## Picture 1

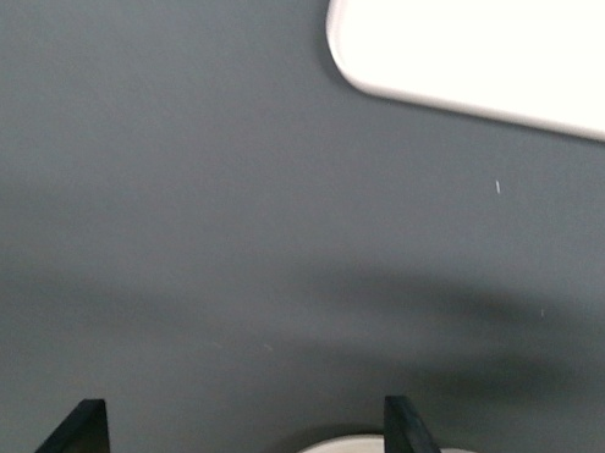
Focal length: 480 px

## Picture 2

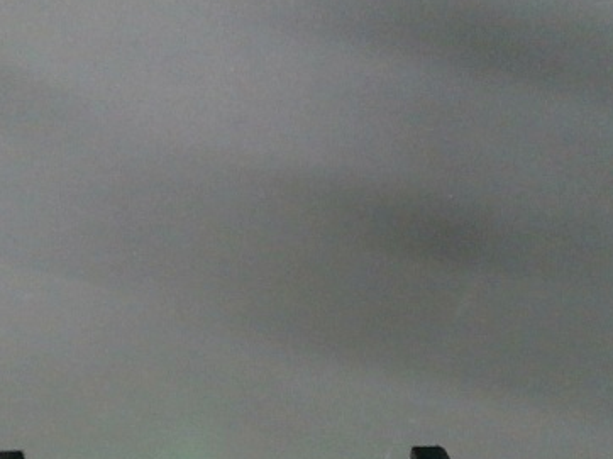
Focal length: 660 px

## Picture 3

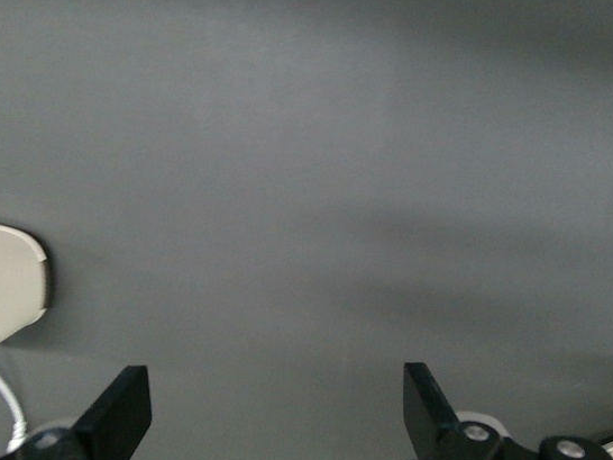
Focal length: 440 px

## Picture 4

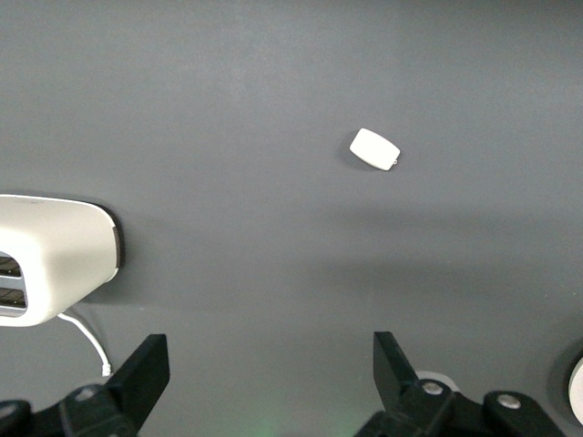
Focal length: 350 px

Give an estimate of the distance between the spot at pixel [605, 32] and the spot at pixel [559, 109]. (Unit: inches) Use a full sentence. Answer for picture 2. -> distance from the spot at pixel [605, 32] to the spot at pixel [559, 109] is roughly 1.7 inches
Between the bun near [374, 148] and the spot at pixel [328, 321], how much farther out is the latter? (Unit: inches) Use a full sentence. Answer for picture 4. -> The difference in camera distance, the spot at pixel [328, 321] minus the bun near [374, 148], is 4.0 inches.
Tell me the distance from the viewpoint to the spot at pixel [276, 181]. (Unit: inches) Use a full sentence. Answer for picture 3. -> The distance between the lens and the spot at pixel [276, 181] is 20.6 inches.
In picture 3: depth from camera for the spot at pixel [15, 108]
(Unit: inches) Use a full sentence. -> The depth of the spot at pixel [15, 108] is 20.8 inches.
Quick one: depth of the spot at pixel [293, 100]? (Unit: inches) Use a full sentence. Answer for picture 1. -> The camera is separated from the spot at pixel [293, 100] by 12.5 inches.
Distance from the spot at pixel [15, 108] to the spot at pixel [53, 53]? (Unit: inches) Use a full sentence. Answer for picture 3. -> The distance separating the spot at pixel [53, 53] and the spot at pixel [15, 108] is roughly 3.4 inches.
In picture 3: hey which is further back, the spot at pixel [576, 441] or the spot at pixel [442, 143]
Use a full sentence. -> Between the spot at pixel [576, 441] and the spot at pixel [442, 143], the more distant from the lens is the spot at pixel [442, 143].
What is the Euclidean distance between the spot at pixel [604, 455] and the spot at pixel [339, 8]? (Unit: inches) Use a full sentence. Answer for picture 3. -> The Euclidean distance from the spot at pixel [604, 455] to the spot at pixel [339, 8] measures 18.6 inches.
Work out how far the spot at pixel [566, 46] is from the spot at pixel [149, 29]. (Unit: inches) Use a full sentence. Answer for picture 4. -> In the real scene, the spot at pixel [566, 46] and the spot at pixel [149, 29] are separated by 21.2 inches, point to point.
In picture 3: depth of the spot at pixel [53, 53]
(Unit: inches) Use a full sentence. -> Seen from the camera, the spot at pixel [53, 53] lies at a depth of 20.0 inches.
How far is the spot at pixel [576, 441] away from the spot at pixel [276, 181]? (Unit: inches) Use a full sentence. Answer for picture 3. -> Between the spot at pixel [576, 441] and the spot at pixel [276, 181], the distance is 17.6 inches.
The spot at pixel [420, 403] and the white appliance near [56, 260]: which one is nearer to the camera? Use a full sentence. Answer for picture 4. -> Between the spot at pixel [420, 403] and the white appliance near [56, 260], the lens is nearest to the spot at pixel [420, 403].
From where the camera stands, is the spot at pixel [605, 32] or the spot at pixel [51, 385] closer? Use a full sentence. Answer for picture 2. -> In the comparison between the spot at pixel [605, 32] and the spot at pixel [51, 385], the closer to the camera is the spot at pixel [605, 32].
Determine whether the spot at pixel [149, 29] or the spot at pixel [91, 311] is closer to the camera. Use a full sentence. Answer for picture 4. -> In the comparison between the spot at pixel [149, 29] and the spot at pixel [91, 311], the closer to the camera is the spot at pixel [149, 29].
